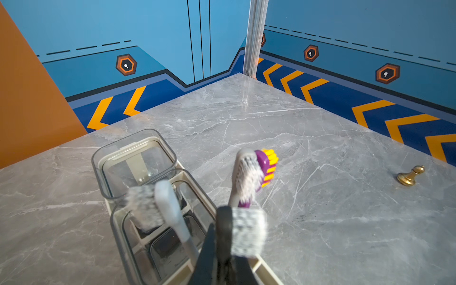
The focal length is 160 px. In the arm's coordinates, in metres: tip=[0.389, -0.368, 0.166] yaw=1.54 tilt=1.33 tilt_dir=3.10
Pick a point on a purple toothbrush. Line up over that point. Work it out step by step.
Purple toothbrush: at (262, 162)
Going straight down, the gripper lands at: (223, 230)
Offset right in the picture ≈ 0.018 m
Offset up in the picture ≈ 0.018 m
Picture right, in the arm's axes = (cos(yaw), sin(yaw)) = (cos(1.54), sin(1.54)) = (0.031, 1.000)
Picture up, in the arm's axes = (-sin(yaw), cos(yaw)) = (-1.000, 0.031)
Move = offset right * picture right + offset up * picture up = 0.018 * (0.031, 1.000) + 0.018 * (-1.000, 0.031) = (-0.017, 0.019) m
Target = tip + move = (0.389, -0.368) + (-0.017, 0.019) = (0.372, -0.349) m
Distance to move = sqrt((-0.017)^2 + 0.019^2) = 0.025 m
Already lined up (within 0.02 m)? 0.025 >= 0.02, so no
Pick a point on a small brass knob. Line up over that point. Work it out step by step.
Small brass knob: at (409, 176)
Going straight down, the gripper lands at: (223, 230)
Offset right in the picture ≈ 0.350 m
Offset up in the picture ≈ 0.141 m
Picture right, in the arm's axes = (cos(yaw), sin(yaw)) = (cos(1.54), sin(1.54)) = (0.031, 1.000)
Picture up, in the arm's axes = (-sin(yaw), cos(yaw)) = (-1.000, 0.031)
Move = offset right * picture right + offset up * picture up = 0.350 * (0.031, 1.000) + 0.141 * (-1.000, 0.031) = (-0.130, 0.354) m
Target = tip + move = (0.389, -0.368) + (-0.130, 0.354) = (0.259, -0.014) m
Distance to move = sqrt((-0.130)^2 + 0.354^2) = 0.377 m
Already lined up (within 0.02 m)? 0.377 >= 0.02, so no
